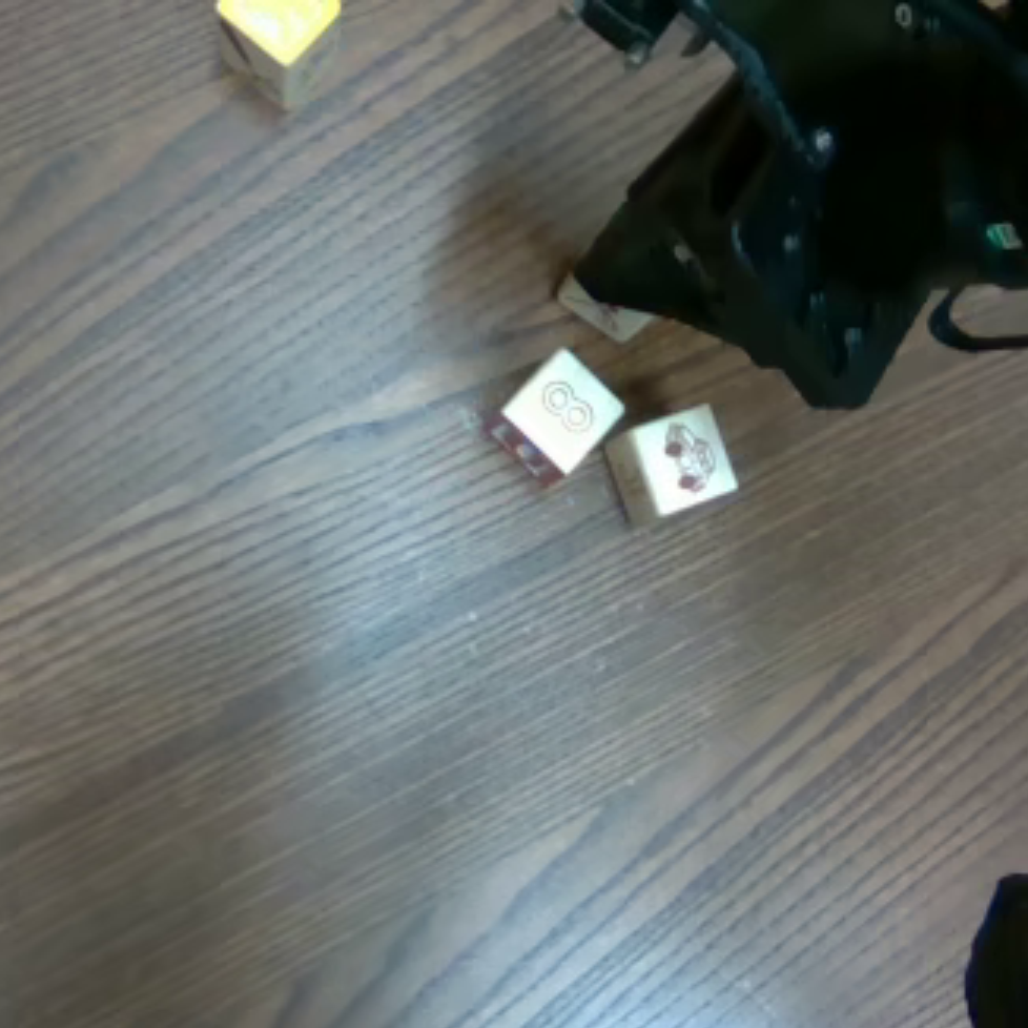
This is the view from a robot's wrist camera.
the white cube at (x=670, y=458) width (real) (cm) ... 3.6
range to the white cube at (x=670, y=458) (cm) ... 33.5
